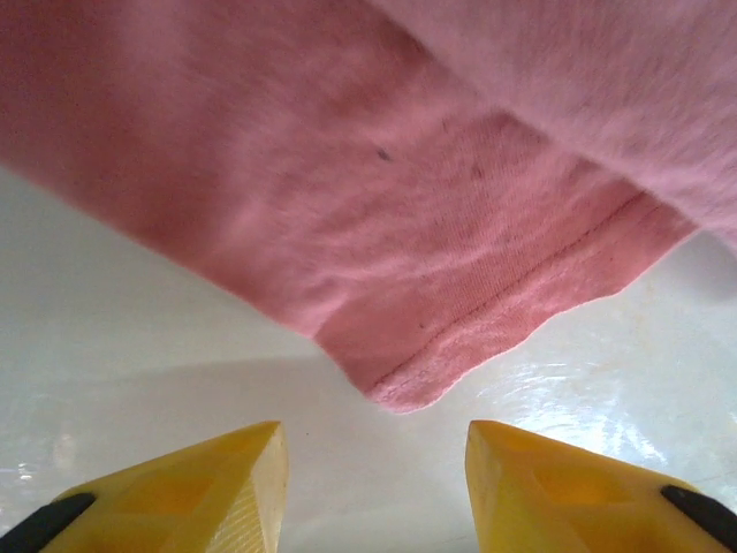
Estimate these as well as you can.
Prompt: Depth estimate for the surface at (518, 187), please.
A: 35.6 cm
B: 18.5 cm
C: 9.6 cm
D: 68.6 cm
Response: C

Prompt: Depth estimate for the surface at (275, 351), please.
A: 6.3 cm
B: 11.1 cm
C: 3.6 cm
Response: B

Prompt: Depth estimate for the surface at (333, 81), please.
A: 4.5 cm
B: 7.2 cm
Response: B

